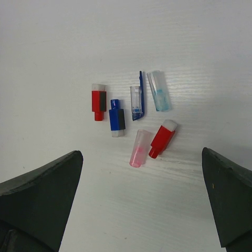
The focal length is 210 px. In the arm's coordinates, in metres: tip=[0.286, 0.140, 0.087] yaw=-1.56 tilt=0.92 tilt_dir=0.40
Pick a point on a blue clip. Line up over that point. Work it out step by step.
Blue clip: pixel (136, 103)
Spot straight below the gripper: (168, 145)
Error right in the image ≈ -0.034 m
Error up in the image ≈ 0.040 m
Image right, in the arm's axes = (cos(yaw), sin(yaw)) = (cos(-1.56), sin(-1.56)) = (0.011, -1.000)
Image up, in the arm's axes = (-sin(yaw), cos(yaw)) = (1.000, 0.011)
Move = error right × image right + error up × image up = -0.034 × (0.011, -1.000) + 0.040 × (1.000, 0.011) = (0.040, 0.034) m
New position = tip + move = (0.286, 0.140) + (0.040, 0.034) = (0.326, 0.174) m
Length of the move = √(0.040² + 0.034²) = 0.052 m
Already lined up (within 0.02 m)? 0.052 ≥ 0.02, so no
